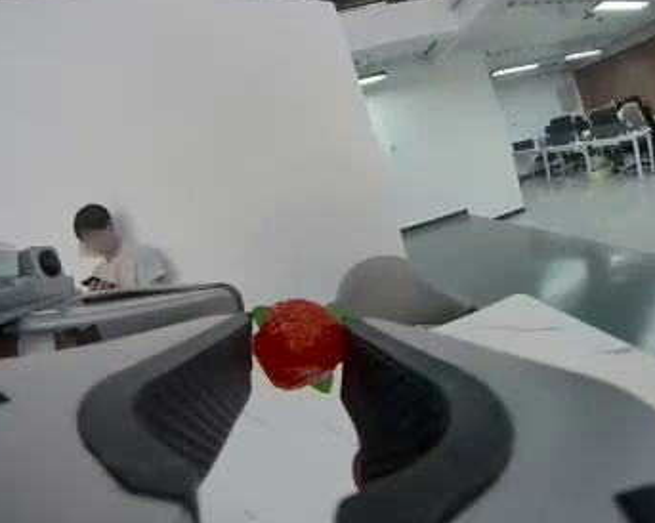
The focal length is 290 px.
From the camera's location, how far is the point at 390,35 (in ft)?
8.141

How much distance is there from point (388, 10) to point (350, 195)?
264.6 centimetres

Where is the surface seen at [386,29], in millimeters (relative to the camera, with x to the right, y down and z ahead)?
(714, -2489, 2462)

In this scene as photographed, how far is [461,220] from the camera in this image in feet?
13.773

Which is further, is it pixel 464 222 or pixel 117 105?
pixel 464 222

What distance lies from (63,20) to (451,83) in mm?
5041

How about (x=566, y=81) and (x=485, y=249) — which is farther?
(x=566, y=81)

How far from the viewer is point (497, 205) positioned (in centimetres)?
448.8

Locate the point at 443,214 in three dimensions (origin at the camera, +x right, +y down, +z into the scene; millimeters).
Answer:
(1890, -694, 4479)

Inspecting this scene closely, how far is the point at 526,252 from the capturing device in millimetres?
2578

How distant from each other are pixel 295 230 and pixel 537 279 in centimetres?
195.2

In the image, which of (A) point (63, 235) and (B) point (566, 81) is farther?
(B) point (566, 81)

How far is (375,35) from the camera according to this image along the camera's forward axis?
2481 millimetres

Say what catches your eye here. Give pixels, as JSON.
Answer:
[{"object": "strawberry", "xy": [300, 346]}]

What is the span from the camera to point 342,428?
1.614ft

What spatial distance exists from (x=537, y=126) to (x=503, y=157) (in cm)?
321.0

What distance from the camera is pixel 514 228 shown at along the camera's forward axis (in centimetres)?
326.0

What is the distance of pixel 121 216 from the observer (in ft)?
4.616
